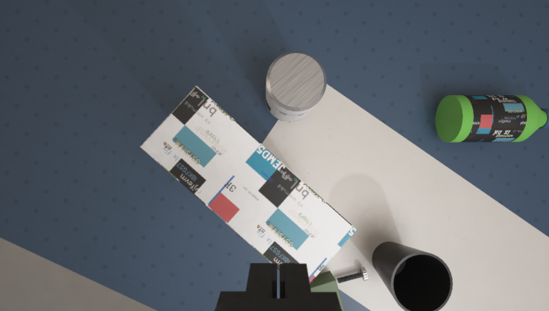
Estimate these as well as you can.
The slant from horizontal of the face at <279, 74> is 0°.
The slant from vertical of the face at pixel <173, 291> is 90°.
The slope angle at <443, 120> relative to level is 90°.
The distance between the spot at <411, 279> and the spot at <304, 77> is 32.8 cm.
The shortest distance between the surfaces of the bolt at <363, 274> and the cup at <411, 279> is 1.4 cm.
